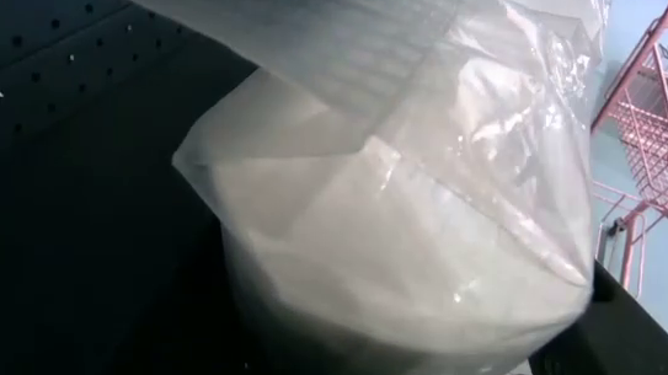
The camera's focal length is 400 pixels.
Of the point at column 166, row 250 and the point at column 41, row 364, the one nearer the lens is the point at column 41, row 364.
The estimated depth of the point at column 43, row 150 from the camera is two hundred seventy-three millimetres.
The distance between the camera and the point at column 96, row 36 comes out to two hundred eighty-nine millimetres.
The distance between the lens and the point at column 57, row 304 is two hundred eighteen millimetres.
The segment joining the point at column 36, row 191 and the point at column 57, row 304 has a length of seventy-nine millimetres.
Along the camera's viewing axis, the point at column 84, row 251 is two hundred thirty-nine millimetres out.
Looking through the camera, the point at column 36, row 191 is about two hundred fifty-five millimetres away.
